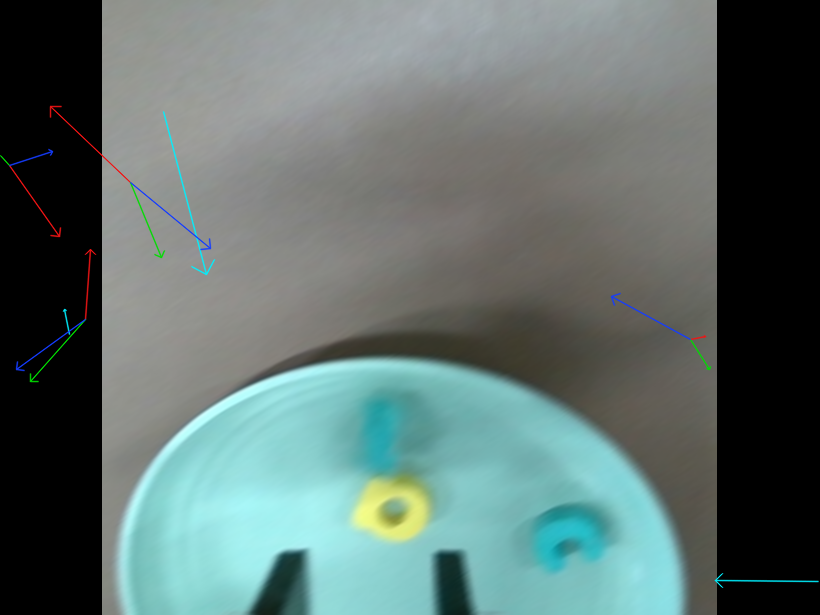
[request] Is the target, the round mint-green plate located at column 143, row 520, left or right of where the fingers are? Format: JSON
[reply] {"estimate": "left"}
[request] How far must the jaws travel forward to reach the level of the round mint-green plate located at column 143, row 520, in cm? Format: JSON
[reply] {"estimate_cm": 5.6}
